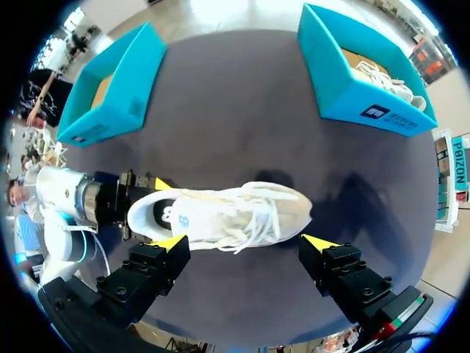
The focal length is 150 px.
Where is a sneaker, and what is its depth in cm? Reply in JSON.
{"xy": [221, 216], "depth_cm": 19.4}
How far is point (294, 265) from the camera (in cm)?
26.9
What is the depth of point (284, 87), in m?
0.285
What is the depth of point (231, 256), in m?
0.277
